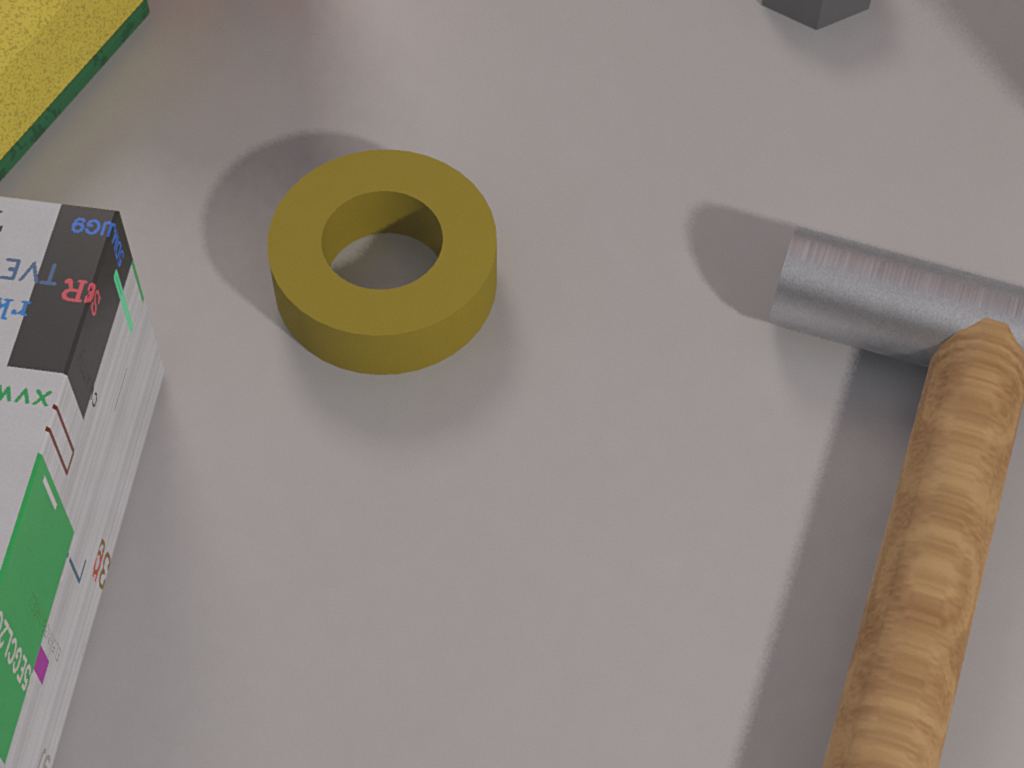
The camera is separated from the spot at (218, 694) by 451 mm.
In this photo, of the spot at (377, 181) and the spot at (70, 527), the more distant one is the spot at (377, 181).
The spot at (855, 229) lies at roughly 524 mm from the camera.
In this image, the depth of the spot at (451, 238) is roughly 498 mm.
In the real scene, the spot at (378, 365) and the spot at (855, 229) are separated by 139 mm, point to point.
